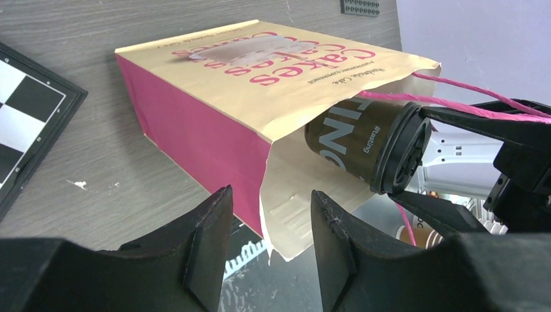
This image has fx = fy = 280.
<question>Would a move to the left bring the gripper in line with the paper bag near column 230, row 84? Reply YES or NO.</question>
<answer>YES</answer>
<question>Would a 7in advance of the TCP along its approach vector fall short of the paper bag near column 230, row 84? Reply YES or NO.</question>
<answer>NO</answer>
